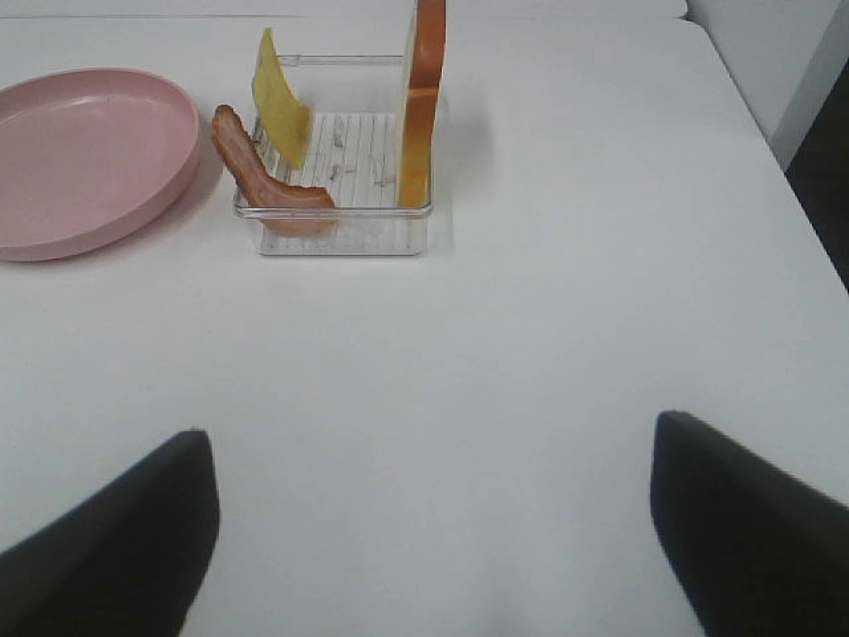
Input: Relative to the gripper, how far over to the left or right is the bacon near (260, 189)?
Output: Maybe 105 mm to the left.
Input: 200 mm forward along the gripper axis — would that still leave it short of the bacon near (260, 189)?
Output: Yes.
